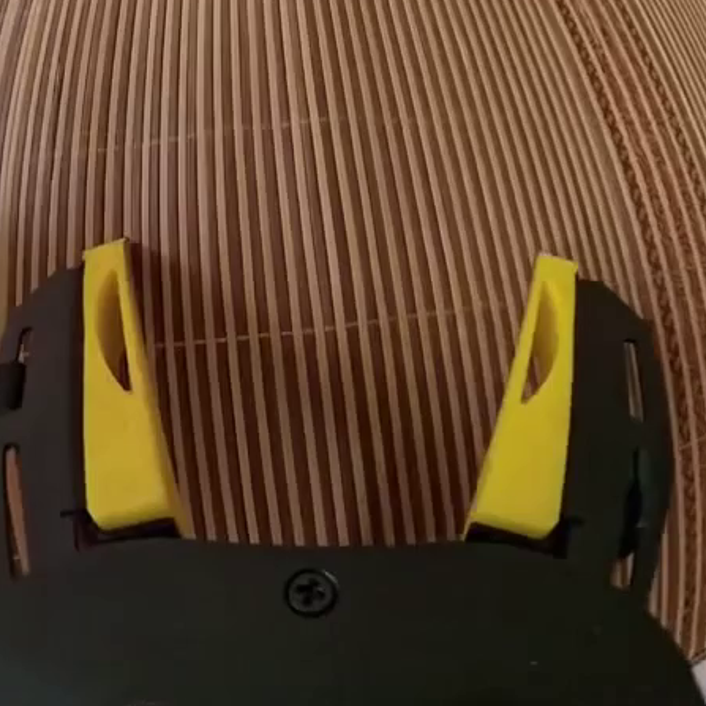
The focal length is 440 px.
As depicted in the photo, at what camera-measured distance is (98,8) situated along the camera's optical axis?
15.9 centimetres

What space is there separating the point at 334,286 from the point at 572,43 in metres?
0.201

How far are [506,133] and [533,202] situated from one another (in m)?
0.036

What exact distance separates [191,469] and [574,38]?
29.8cm

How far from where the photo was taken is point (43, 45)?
157 mm

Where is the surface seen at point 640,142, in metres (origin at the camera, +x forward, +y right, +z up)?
(0.199, 0.164, 0.107)

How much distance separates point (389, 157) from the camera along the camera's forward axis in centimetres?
18.1

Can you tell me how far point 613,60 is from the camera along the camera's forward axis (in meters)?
0.198

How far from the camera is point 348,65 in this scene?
17.9 cm

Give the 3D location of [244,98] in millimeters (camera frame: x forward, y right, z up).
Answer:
(172, -49, 112)

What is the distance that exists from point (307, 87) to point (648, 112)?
19.9cm

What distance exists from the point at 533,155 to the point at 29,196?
0.794 feet

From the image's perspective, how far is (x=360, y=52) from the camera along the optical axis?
0.179m

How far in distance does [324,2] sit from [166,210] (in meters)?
0.135

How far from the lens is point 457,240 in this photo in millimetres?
184

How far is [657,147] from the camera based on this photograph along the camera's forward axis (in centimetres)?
20.0

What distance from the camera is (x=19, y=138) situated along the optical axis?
159 millimetres

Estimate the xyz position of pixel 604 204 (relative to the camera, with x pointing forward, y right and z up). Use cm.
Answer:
(19.5, 12.9, 6.9)
